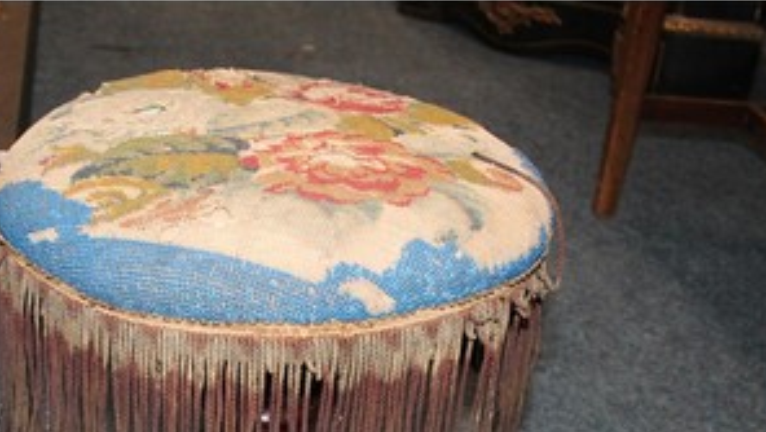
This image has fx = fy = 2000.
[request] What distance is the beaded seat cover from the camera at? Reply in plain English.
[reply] I'd estimate 120 cm.
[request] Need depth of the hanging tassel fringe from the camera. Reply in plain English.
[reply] I'd say 126 cm.
